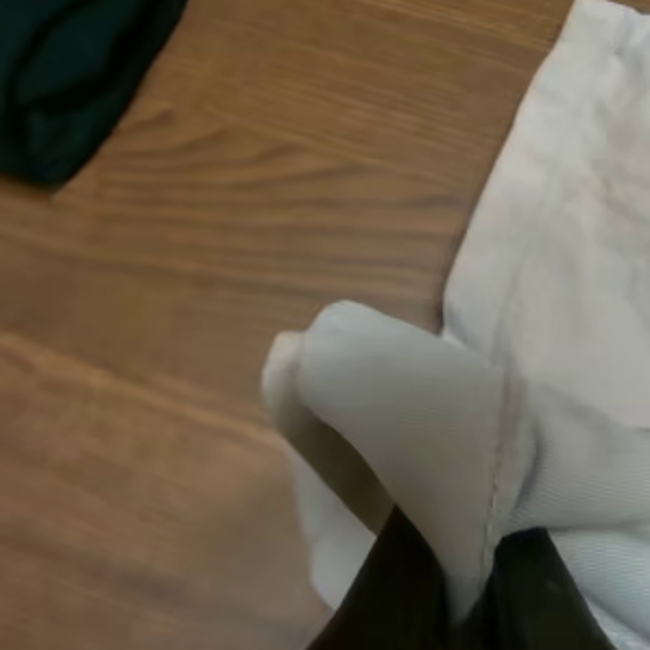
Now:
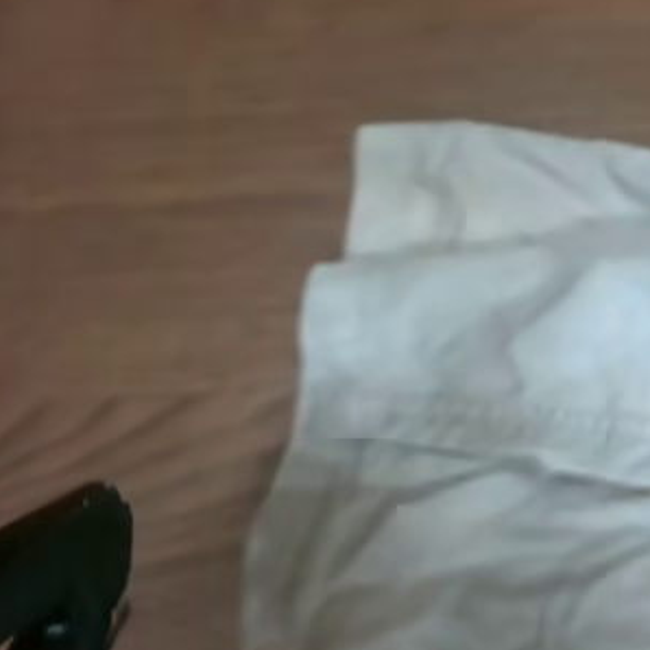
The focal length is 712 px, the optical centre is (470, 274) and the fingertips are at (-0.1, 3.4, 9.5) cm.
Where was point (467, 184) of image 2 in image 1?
out of view
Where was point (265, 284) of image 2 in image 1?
[451, 100]
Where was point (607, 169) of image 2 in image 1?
out of view
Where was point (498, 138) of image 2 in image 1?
out of view
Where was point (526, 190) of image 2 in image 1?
out of view
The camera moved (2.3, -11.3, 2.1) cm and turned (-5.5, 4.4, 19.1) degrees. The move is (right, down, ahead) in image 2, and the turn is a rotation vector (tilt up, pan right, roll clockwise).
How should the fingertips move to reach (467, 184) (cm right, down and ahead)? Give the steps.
Same point in image 1: out of view, so can't triangulate
Depth by eye ≈ 32.6 cm
Right of the camera = (x - centre x) × depth / focal length = (467 - 470) × 32.6 / 712 = -0.1 cm
Down from the camera = (y - centre y) × depth / focal length = (184 - 274) × 32.6 / 712 = -4.1 cm
Offset = (right, down, depth) - fingertips = (-0.1, -4.1, 32.6) - (-0.1, 3.4, 9.5) = (0.0, -7.5, 23.1) cm
If I closed now, would that point be between the fingertips? no
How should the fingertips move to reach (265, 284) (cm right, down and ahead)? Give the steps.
Same point in image 1: (451, 100)
Lens distortion: small
With the camera's turn undone = (451, 100) rotated by (5.5, -4.4, -19.1) degrees = (326, 51)
Shift in y = 51 - 284 = -233 px
Pixels from centre = 51 - 274 = -223 px
Depth = (focal length × move down - pixels from centre × move ahead) / shift = (712 × (-11.3) - (-223) × 2.1) / (-233) = (-8045.6 - (-468.3)) / (-233) = -7577.3 / (-233) = 32.5 cm
Right of the camera = (x - centre x) × depth / focal length = (265 - 470) × 32.5 / 712 = -9.4 cm
Down from the camera = (y - centre y) × depth / focal length = (284 - 274) × 32.5 / 712 = 0.5 cm
Offset = (right, down, depth) - fingertips = (-9.4, 0.5, 32.5) - (-0.1, 3.4, 9.5) = (-9.3, -2.9, 23.0) cm
If I closed now, would that point be between the fingertips? no
